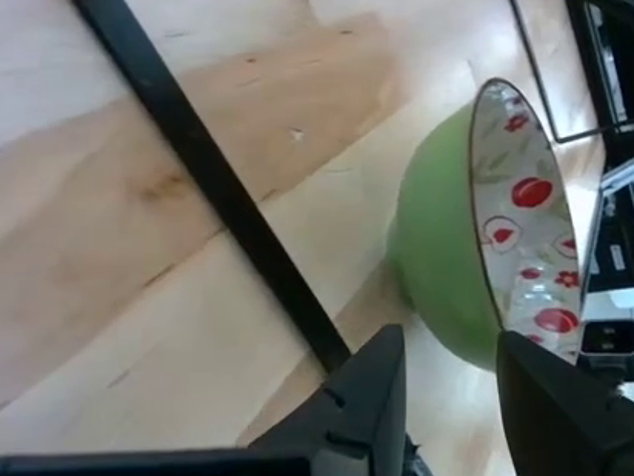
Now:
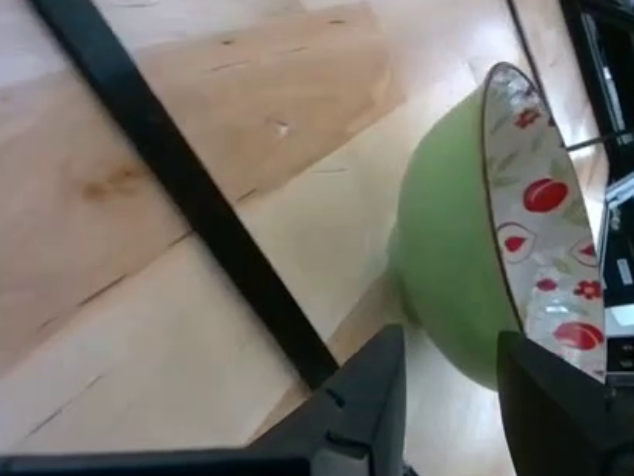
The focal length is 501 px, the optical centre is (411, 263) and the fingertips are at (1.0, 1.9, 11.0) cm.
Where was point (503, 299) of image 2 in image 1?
[483, 288]
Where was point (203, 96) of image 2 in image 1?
[233, 110]
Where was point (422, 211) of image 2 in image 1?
[417, 207]
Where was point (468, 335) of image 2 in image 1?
[454, 317]
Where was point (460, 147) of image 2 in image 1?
[453, 150]
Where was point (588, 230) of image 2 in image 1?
[570, 224]
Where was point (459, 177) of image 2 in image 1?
[450, 178]
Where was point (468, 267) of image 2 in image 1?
[455, 258]
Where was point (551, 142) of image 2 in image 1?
[538, 145]
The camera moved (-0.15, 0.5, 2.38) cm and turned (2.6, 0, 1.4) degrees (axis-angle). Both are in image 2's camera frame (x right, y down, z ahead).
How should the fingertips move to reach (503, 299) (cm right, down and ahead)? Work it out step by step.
Match in image 1: (483, 288)
Lens distortion: small
With the camera's turn undone = (483, 288) rotated by (-2.6, 0, -1.4) degrees = (484, 309)
Disparity in x = 484 - 503 = -19 px
Pixels from centre = 484 - 411 = 73 px
Depth = (focal length * move right - pixels from centre * move ahead) / disparity = (501 * (-0.15) - 73 * 2.38) / (-19) = (-75.15 - 173.74) / (-19) = -248.89 / (-19) = 13.1 cm
Right of the camera = (x - centre x) * depth / focal length = (503 - 411) * 13.1 / 501 = 2.4 cm
Down from the camera = (y - centre y) * depth / focal length = (299 - 263) * 13.1 / 501 = 0.9 cm
From the fingertips = (right, down, depth) - fingertips = (2.4, 0.9, 13.1) - (1.0, 1.9, 11.0) = (1.4, -1.0, 2.1) cm
Between the fingers? no
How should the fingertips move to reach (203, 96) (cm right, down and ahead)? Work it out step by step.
Match in image 1: (233, 110)
Lens distortion: small
With the camera's turn undone = (233, 110) rotated by (-2.6, 0, -1.4) degrees = (232, 139)
Disparity in y = 139 - 96 = 43 px
Pixels from centre = 139 - 263 = -124 px
Depth = (focal length * move down - pixels from centre * move ahead) / disparity = (501 * 0.5 - (-124) * 2.38) / 43 = (250.5 - (-295.12)) / 43 = 545.62 / 43 = 12.7 cm
Right of the camera = (x - centre x) * depth / focal length = (203 - 411) * 12.7 / 501 = -5.3 cm
Down from the camera = (y - centre y) * depth / focal length = (96 - 263) * 12.7 / 501 = -4.2 cm
From the fingertips = (right, down, depth) - fingertips = (-5.3, -4.2, 12.7) - (1.0, 1.9, 11.0) = (-6.3, -6.1, 1.7) cm
Between the fingers? no
